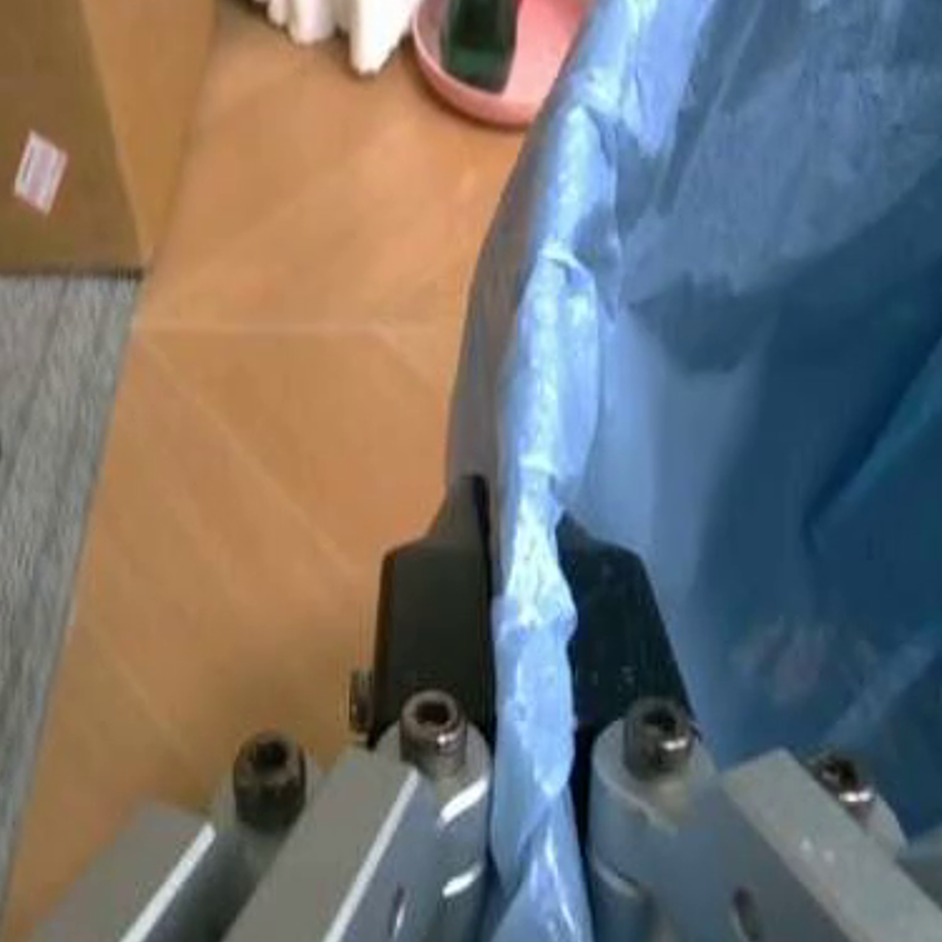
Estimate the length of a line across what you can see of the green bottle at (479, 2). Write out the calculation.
Physical size ≈ 6.6 cm
Edge pixels: (448, 0), (515, 6)
Size in pixels = √((515 - 448)² + (6 - 0)²) = 67 px
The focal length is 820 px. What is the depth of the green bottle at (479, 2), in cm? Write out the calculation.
Depth = focal length · physical size / size in pixels = 820 · 6.6 / 67 = 80.8 cm
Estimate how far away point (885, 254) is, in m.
0.182
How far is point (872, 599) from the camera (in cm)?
23.3
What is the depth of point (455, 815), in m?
0.090
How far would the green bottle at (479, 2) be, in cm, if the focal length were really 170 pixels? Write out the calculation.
Depth = focal length · physical size / size in pixels = 170 · 6.6 / 67 = 16.7 cm
